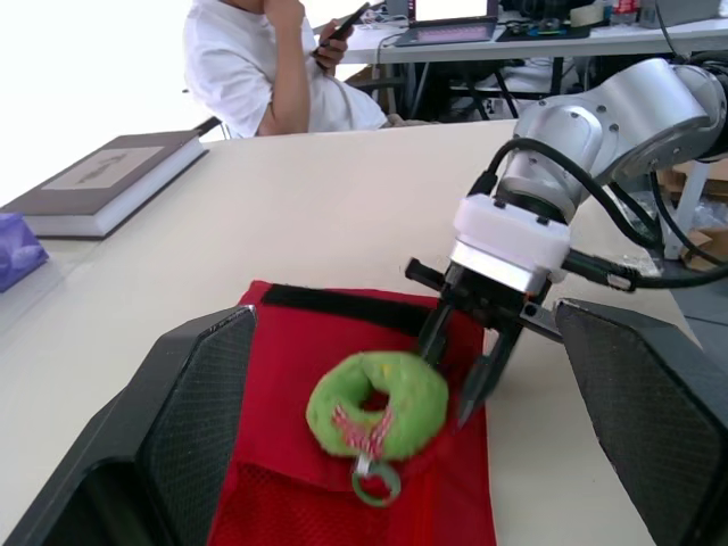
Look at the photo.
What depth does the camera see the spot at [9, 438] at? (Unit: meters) 0.313 m
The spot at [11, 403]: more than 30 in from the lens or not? no
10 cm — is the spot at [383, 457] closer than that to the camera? no
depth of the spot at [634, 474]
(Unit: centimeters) 7.4 cm
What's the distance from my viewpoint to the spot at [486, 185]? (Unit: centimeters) 26.0 cm
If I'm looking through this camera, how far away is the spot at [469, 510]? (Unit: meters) 0.223 m
